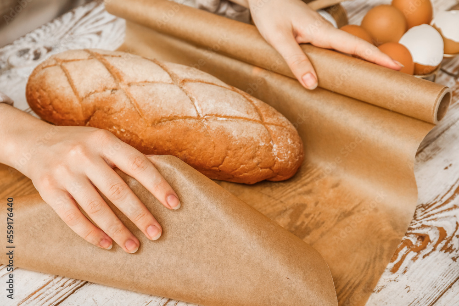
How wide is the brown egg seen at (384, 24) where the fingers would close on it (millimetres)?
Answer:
41 mm.
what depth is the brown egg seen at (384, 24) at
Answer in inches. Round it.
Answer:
19 in.
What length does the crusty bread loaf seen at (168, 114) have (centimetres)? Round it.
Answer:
26 cm.
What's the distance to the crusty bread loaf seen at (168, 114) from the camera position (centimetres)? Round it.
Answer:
40 cm.
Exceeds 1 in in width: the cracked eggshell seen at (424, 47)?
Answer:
Yes.
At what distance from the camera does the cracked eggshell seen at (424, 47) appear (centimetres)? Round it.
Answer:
44 cm.
